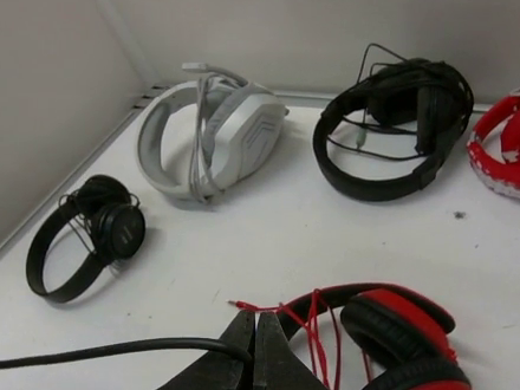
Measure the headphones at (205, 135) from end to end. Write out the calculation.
Real size ≈ 17.0 cm
Endpoints: (175, 196), (236, 74)
Size in the image = √((236 - 175)² + (196 - 74)²) = 136 px
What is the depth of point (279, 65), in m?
0.687
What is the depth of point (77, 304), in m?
0.558
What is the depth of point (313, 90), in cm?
69.0
